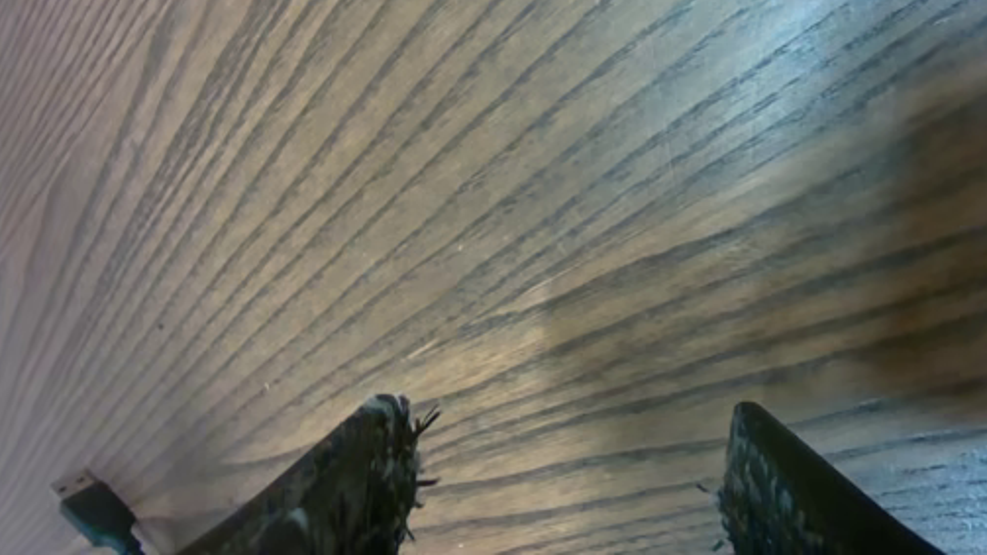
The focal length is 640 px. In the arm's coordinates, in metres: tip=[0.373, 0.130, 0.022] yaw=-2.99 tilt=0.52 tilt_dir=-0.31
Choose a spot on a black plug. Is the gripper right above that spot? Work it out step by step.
Black plug: pixel (97, 512)
Spot straight below the gripper: (654, 350)
Error right in the picture ≈ -0.233 m
Error up in the picture ≈ -0.122 m
Picture right, in the arm's axes = (cos(yaw), sin(yaw)) = (cos(-2.99), sin(-2.99)) = (-0.989, -0.151)
Picture up, in the arm's axes = (-sin(yaw), cos(yaw)) = (0.151, -0.989)
Move = error right × picture right + error up × picture up = -0.233 × (-0.989, -0.151) + (-0.122) × (0.151, -0.989) = (0.212, 0.156) m
Goal = tip + move = (0.373, 0.130) + (0.212, 0.156) = (0.585, 0.286) m
Distance to move = √(0.212² + 0.156²) = 0.263 m
Lined up (within 0.02 m)? 0.263 ≥ 0.02, so no
